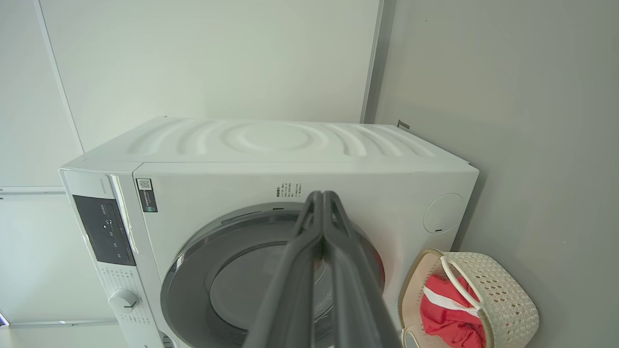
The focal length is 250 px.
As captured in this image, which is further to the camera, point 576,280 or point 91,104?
point 91,104

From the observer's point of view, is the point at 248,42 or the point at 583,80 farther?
the point at 248,42

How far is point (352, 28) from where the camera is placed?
0.74 meters

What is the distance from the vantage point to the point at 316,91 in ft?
2.59

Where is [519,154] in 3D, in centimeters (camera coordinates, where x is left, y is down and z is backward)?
(-31.9, -3.0, -36.4)

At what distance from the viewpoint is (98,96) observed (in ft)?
2.25

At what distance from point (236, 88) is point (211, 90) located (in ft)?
0.24

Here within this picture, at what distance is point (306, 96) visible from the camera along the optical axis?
2.596 ft

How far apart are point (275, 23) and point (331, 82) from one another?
0.767 feet

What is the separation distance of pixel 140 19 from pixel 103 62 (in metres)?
0.16

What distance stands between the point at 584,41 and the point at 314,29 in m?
0.61

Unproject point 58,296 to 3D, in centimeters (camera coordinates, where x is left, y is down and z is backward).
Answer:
(98.5, 48.2, -92.6)

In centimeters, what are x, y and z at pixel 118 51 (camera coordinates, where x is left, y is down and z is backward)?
(51.8, -33.4, -66.0)

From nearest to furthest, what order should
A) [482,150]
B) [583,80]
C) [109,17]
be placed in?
[583,80], [482,150], [109,17]

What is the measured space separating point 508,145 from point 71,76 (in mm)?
1043

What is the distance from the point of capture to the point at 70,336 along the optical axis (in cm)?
96.6

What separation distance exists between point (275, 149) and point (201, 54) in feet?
1.58

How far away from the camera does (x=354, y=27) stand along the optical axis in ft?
2.42

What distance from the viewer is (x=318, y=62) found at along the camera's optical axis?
2.470 feet

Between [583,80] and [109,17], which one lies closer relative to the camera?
[583,80]

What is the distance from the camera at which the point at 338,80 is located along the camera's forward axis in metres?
0.79

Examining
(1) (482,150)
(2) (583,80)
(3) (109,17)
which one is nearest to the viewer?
(2) (583,80)

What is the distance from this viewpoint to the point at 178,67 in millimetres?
689
